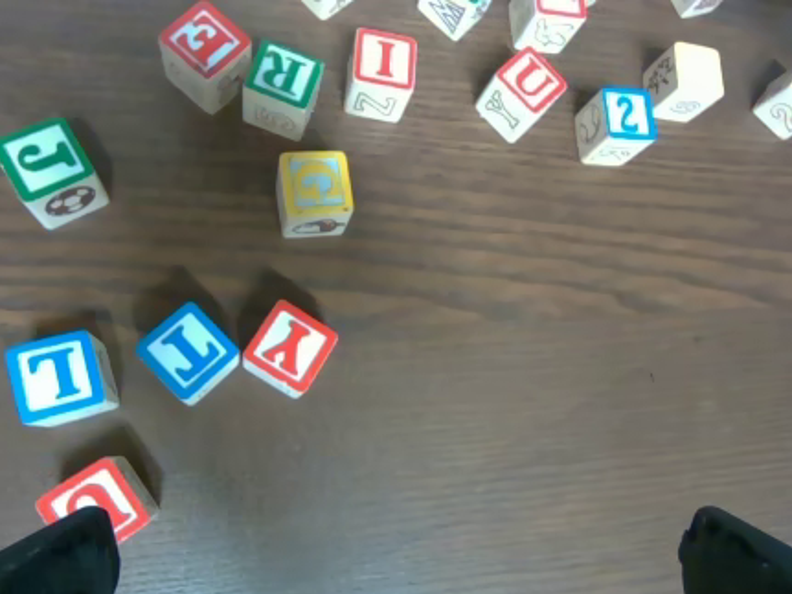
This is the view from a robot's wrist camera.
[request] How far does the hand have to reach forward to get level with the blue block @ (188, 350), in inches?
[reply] 5.6
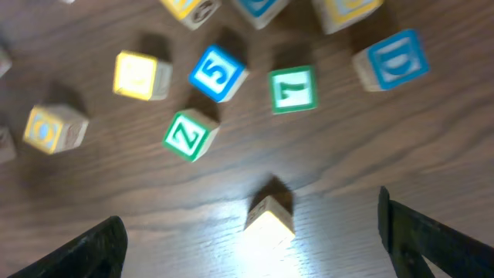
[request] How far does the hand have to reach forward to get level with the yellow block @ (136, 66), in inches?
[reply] 4.7
